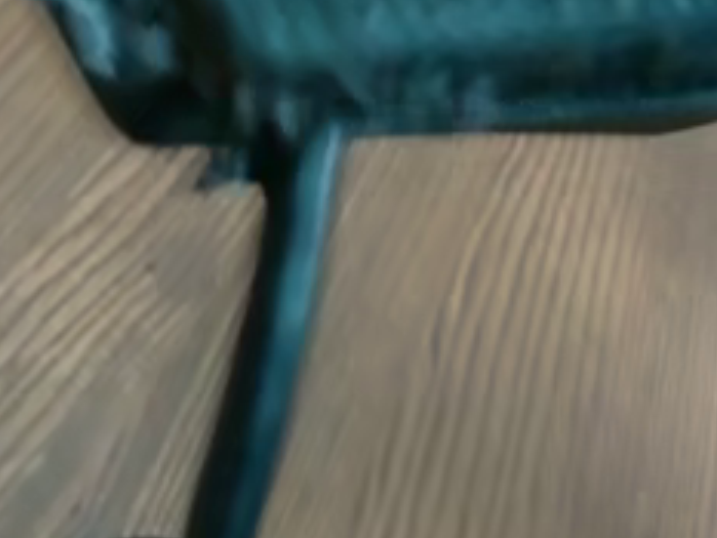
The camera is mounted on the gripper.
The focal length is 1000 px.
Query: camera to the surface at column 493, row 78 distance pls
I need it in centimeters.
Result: The camera is 5.8 cm from the surface at column 493, row 78.
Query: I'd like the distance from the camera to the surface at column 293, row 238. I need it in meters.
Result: It's 0.064 m away.
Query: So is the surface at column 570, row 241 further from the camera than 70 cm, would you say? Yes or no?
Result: no
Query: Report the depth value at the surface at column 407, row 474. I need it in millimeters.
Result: It's about 413 mm away.
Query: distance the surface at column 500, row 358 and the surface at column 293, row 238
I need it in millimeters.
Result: About 427 mm, straight-line.
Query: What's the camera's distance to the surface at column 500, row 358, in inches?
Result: Close to 19.0 in.
